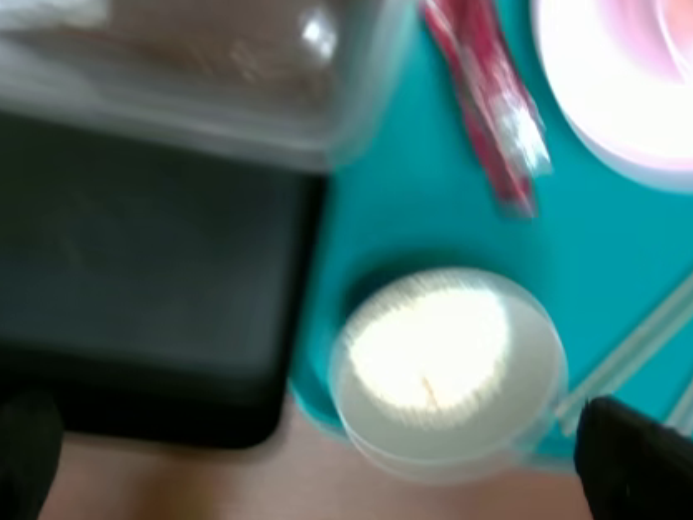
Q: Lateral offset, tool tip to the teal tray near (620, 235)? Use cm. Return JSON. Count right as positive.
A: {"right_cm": 16.9}
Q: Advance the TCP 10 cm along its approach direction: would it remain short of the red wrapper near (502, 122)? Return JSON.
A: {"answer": true}
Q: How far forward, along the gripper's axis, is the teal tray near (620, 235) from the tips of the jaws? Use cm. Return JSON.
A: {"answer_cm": 20.0}
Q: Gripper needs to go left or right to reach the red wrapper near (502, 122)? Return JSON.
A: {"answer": "right"}
